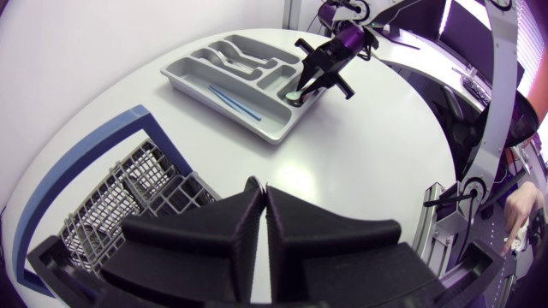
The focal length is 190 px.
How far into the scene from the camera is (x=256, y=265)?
22.4 cm

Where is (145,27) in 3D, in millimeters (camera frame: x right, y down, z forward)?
(-409, -381, 488)

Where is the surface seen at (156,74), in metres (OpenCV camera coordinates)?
(-0.338, -0.199, 0.506)

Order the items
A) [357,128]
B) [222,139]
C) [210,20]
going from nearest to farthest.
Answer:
[222,139]
[357,128]
[210,20]

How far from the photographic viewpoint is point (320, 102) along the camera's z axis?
44.1cm

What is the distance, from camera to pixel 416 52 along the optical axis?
85.8cm

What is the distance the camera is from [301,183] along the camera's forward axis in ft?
1.011

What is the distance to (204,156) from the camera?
1.095 feet

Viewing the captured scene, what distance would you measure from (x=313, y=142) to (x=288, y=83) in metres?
0.146

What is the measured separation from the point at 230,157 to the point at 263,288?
22.0cm

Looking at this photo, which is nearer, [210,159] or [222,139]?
[210,159]

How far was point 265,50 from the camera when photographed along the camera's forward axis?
1.756 feet

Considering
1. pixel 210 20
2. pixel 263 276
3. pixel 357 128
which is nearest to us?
pixel 263 276

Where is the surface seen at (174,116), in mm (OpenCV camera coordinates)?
(-202, -50, 392)

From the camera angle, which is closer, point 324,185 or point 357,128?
point 324,185

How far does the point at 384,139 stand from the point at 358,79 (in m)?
0.241

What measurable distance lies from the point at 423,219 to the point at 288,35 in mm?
766

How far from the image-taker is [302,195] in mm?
294

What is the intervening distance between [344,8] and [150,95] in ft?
1.618

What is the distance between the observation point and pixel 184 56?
456mm

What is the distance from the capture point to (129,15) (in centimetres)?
41.0

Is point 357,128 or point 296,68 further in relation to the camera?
point 296,68

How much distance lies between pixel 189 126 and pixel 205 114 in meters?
0.044
